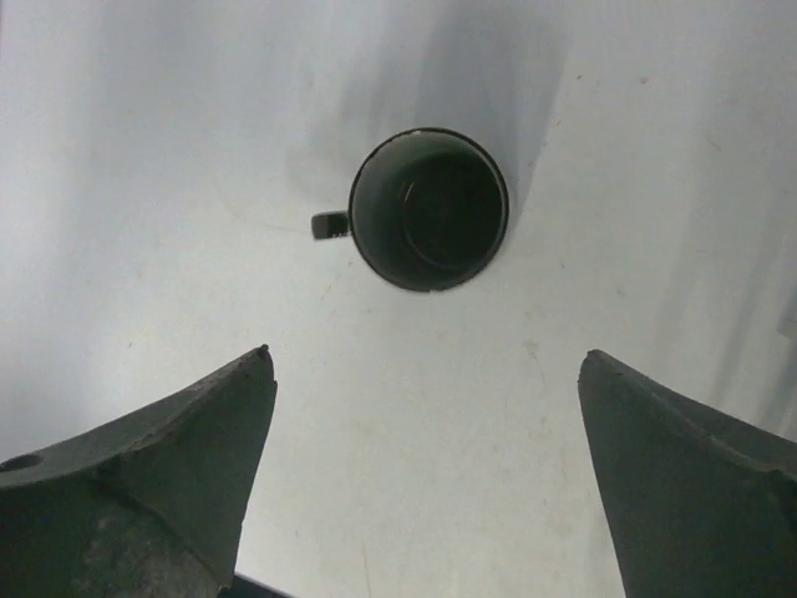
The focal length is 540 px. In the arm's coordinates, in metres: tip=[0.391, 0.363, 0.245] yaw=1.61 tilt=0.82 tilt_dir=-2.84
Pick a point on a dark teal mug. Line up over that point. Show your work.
Dark teal mug: at (425, 217)
Where the gripper would land: (516, 289)
Offset right in the image ≈ -0.064 m
Offset up in the image ≈ 0.050 m
Image right, in the arm's axes = (cos(yaw), sin(yaw)) = (cos(1.61), sin(1.61)) = (-0.039, 0.999)
Image up, in the arm's axes = (-sin(yaw), cos(yaw)) = (-0.999, -0.039)
Move = offset right × image right + offset up × image up = -0.064 × (-0.039, 0.999) + 0.050 × (-0.999, -0.039) = (-0.047, -0.066) m
New position = tip + move = (0.391, 0.363) + (-0.047, -0.066) = (0.344, 0.297) m
Distance to move = √((-0.047)² + (-0.066)²) = 0.081 m
Already lined up (within 0.02 m)? 0.081 ≥ 0.02, so no
